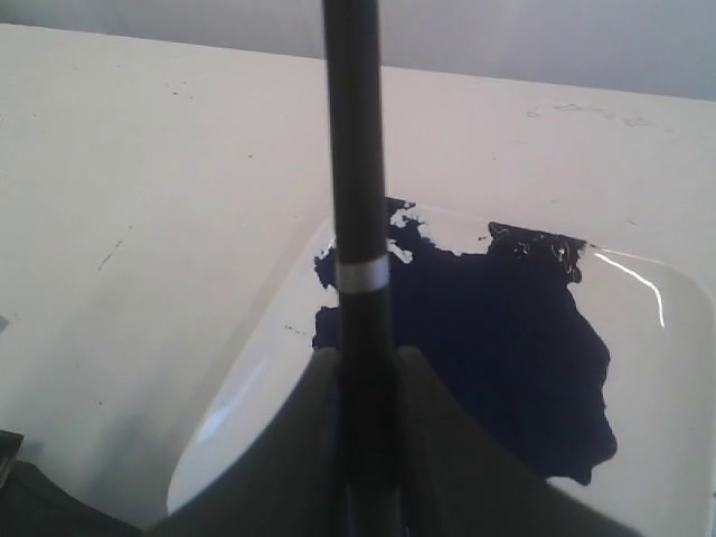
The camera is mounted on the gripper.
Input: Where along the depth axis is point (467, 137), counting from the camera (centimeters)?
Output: 43.2
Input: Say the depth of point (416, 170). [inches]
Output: 16.4
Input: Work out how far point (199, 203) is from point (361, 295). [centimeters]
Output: 36.1
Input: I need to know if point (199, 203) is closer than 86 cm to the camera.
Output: yes
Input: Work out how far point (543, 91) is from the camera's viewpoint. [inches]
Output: 17.8
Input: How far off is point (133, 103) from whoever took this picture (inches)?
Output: 21.0
